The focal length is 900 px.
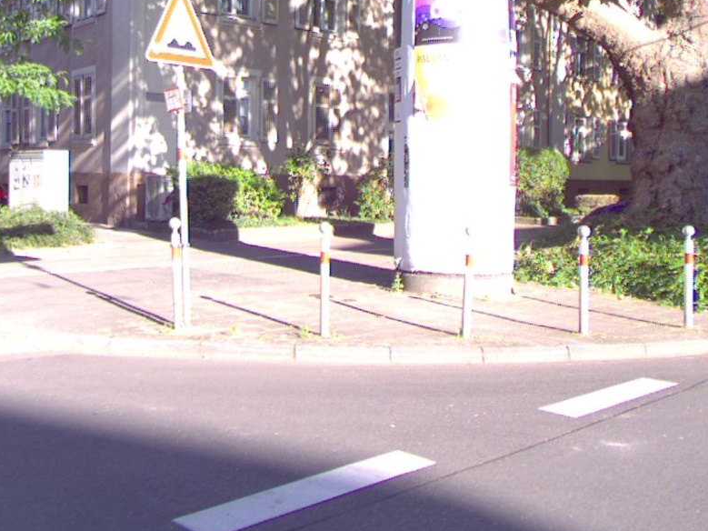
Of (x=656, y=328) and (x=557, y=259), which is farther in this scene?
(x=557, y=259)

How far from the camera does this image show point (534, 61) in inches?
1285

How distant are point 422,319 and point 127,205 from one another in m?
12.6

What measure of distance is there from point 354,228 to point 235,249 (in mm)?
5306

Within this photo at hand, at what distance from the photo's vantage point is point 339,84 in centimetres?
2492

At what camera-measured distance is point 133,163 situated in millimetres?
19991

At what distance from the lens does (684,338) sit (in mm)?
8603

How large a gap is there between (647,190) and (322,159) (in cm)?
1232

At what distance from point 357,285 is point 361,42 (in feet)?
51.5

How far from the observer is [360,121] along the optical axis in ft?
84.3

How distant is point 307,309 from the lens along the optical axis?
30.3 feet

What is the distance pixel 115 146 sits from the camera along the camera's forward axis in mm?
20500

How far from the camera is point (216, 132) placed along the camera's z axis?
21.7 meters

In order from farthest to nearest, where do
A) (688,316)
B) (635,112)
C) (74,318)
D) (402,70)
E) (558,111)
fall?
(558,111)
(635,112)
(402,70)
(688,316)
(74,318)

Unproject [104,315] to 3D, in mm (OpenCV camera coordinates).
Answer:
(-2349, 468, 8329)

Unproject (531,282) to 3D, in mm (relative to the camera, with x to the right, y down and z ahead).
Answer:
(2156, 180, 11847)

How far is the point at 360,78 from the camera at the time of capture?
25570 mm

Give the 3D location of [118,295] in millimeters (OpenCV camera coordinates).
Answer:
(-2536, 328, 9532)

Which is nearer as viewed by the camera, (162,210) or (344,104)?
(162,210)

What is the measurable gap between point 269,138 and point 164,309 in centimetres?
1482

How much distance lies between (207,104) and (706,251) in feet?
42.9

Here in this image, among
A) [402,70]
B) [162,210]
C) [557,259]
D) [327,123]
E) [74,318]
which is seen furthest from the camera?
[327,123]

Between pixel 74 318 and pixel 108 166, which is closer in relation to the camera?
pixel 74 318
